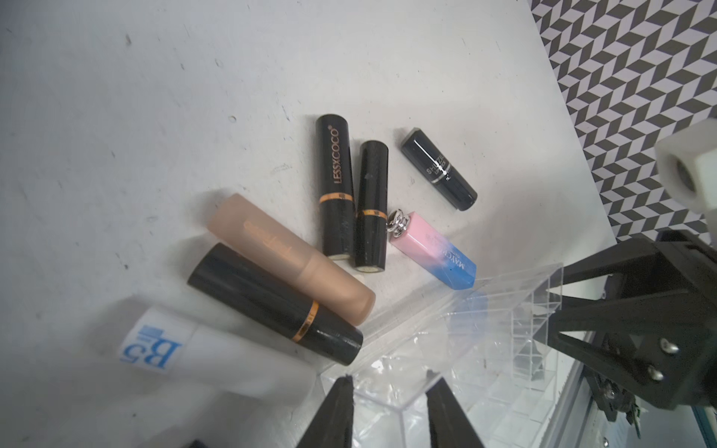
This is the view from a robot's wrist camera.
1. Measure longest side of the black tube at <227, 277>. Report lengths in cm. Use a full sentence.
The estimate for the length of the black tube at <227, 277> is 8.3 cm.
